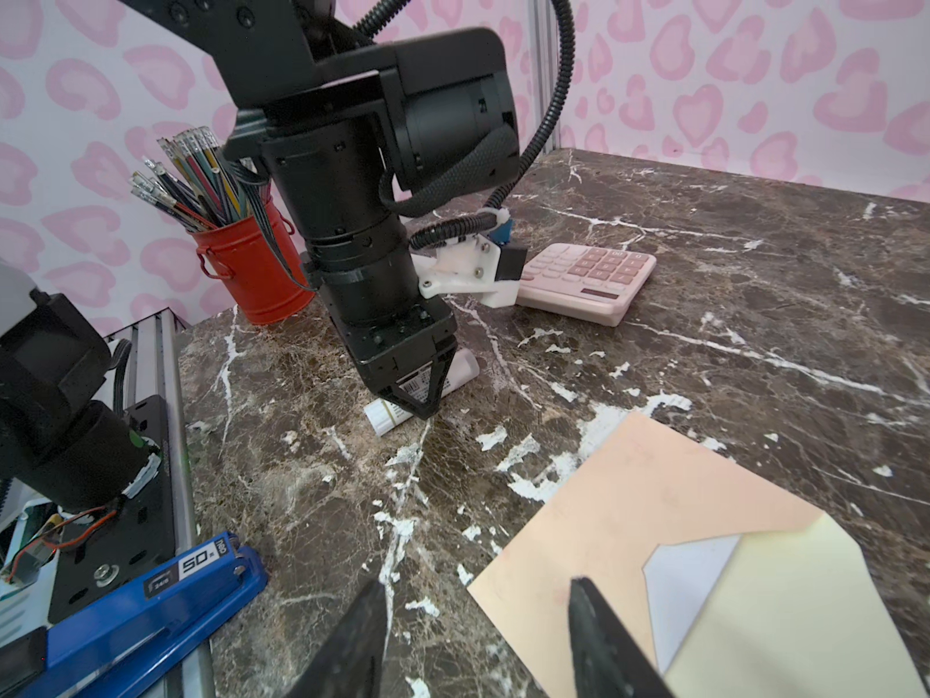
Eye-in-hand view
To approach the blue stapler from its side facing away from the gripper, should you come in from the left or right, in the camera's view? left
Pulling the blue stapler to centre it in the picture: is the trailing edge its left or right side? left
